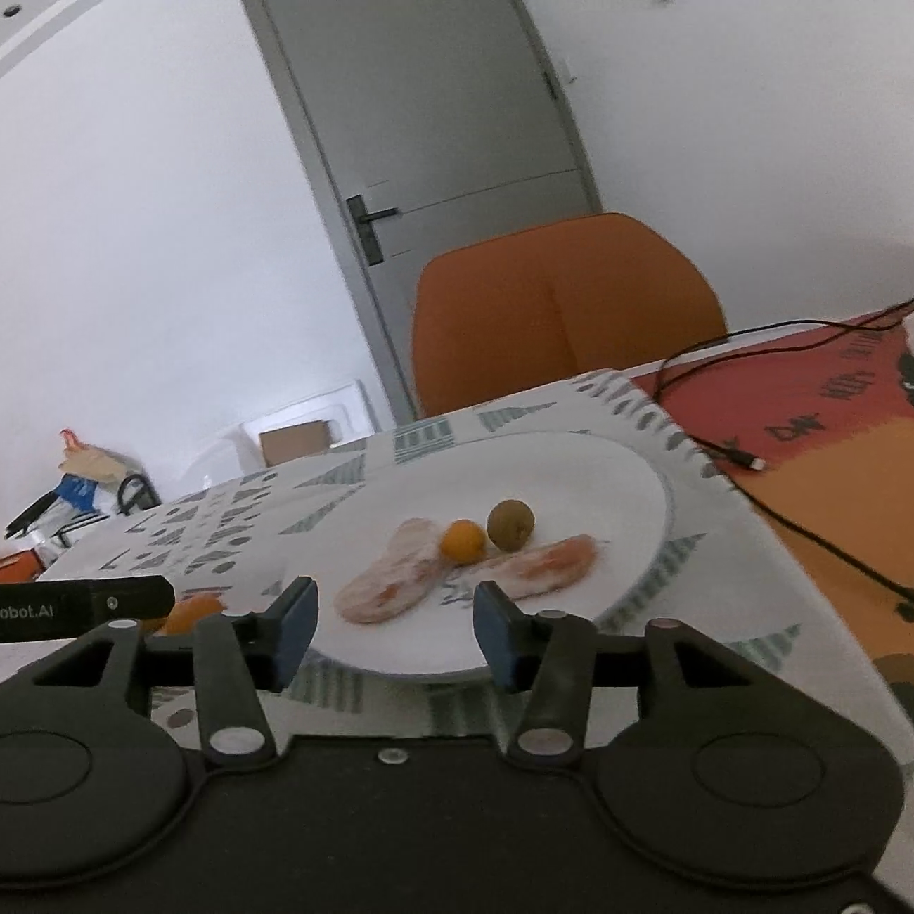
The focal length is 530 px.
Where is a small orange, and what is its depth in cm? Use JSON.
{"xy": [465, 541], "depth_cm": 27.6}
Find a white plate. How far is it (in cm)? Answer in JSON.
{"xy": [582, 484], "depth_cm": 28.4}
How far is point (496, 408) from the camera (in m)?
0.497
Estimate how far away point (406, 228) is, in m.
1.520
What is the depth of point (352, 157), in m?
1.435
